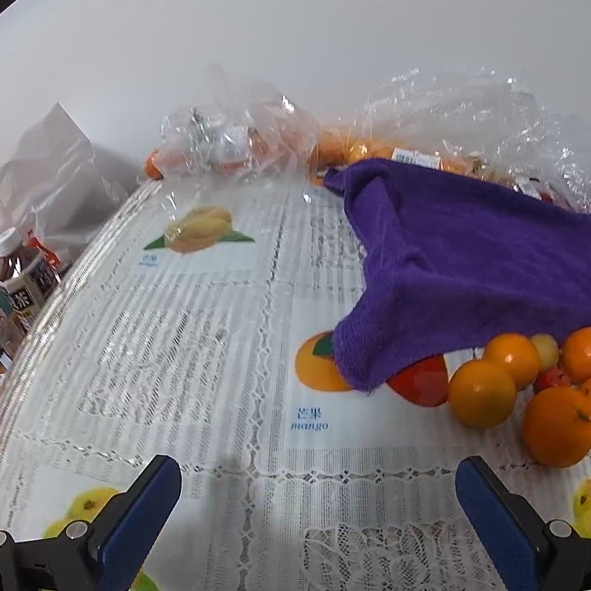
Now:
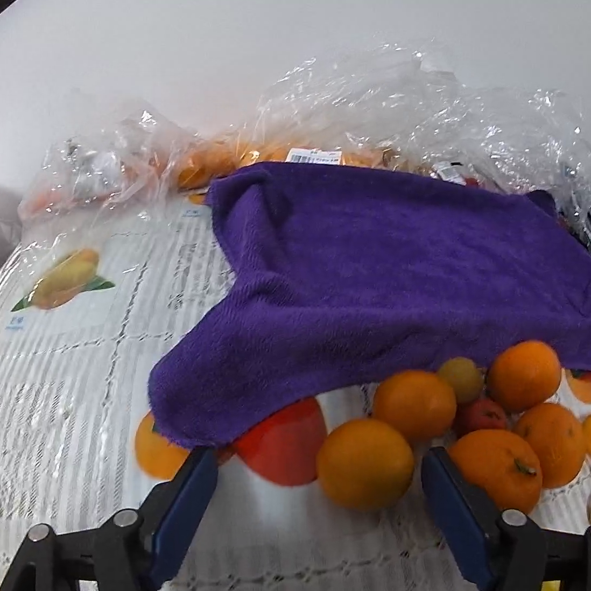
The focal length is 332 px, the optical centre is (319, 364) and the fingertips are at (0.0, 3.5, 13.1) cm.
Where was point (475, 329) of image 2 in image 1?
[553, 312]
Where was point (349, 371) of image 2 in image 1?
[464, 337]
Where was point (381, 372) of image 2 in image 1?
[486, 336]
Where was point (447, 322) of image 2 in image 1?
[535, 302]
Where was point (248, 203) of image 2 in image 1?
[379, 191]
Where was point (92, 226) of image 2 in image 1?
[219, 189]
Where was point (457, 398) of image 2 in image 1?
[540, 362]
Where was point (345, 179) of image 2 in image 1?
[445, 183]
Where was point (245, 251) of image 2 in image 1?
[388, 228]
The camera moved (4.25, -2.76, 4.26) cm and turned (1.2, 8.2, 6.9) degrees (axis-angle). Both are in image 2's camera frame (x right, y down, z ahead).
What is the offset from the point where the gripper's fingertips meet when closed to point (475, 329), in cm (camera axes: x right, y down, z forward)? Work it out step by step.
Match in image 1: (553, 312)
Lens distortion: too large to triangulate
Depth: about 14.3 cm
Right of the camera: about 7.3 cm
Down from the camera: about -1.6 cm
From the fingertips = (right, down, depth) - fingertips = (7.3, -1.6, 14.3) - (0.0, 3.5, 13.1) = (7.3, -5.1, 1.2) cm
Between the fingers? no
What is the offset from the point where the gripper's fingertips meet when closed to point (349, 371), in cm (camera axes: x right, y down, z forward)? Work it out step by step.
Match in image 1: (464, 337)
Lens distortion: too large to triangulate
Depth: about 14.5 cm
Right of the camera = (x - centre x) * depth / focal length = (349 - 319) * 14.5 / 332 = 1.3 cm
Down from the camera = (y - centre y) * depth / focal length = (371 - 364) * 14.5 / 332 = 0.3 cm
From the fingertips = (right, down, depth) - fingertips = (1.3, 0.3, 14.5) - (0.0, 3.5, 13.1) = (1.3, -3.2, 1.4) cm
Between the fingers? no
